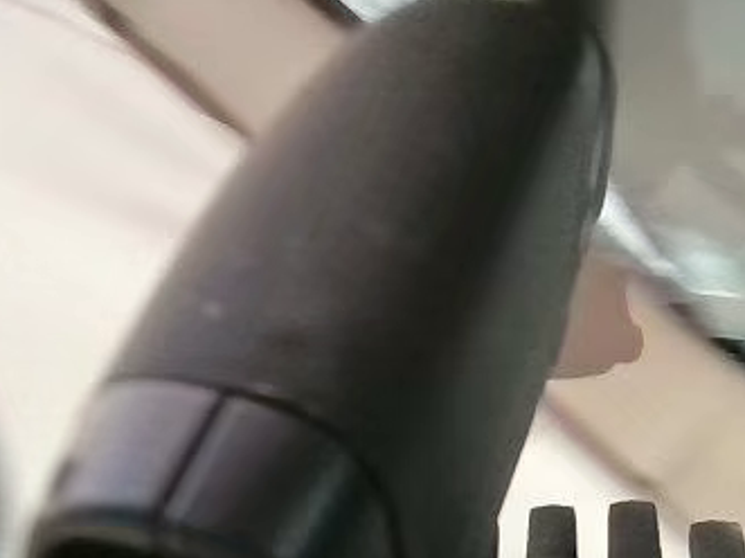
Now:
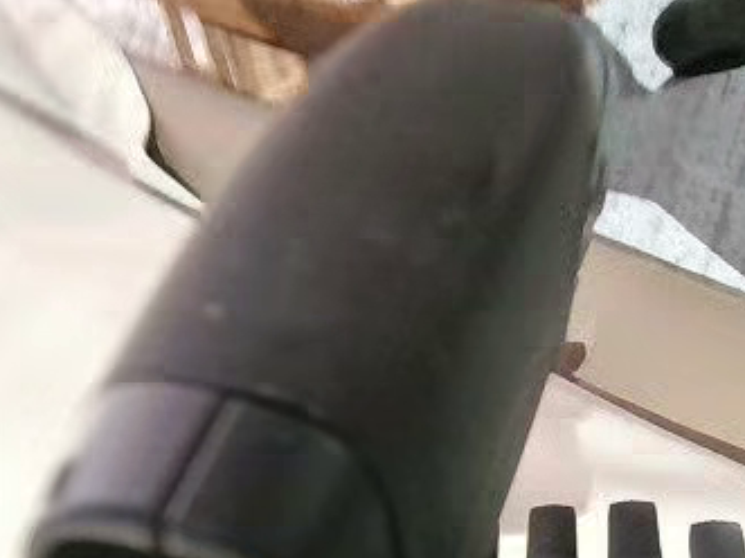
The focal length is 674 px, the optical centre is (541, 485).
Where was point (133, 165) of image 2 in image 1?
out of view
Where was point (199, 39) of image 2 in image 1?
out of view
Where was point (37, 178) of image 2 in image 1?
out of view
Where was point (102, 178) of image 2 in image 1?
out of view
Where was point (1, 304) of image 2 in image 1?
out of view
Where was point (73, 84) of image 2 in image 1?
out of view
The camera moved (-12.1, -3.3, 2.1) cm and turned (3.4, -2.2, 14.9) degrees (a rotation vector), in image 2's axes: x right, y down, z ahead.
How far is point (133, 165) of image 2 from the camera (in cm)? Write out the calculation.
In image 1: out of view, so can't triangulate
Depth ≈ 46.8 cm
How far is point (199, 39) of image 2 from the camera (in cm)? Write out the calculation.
In image 1: out of view, so can't triangulate
Depth ≈ 61.2 cm
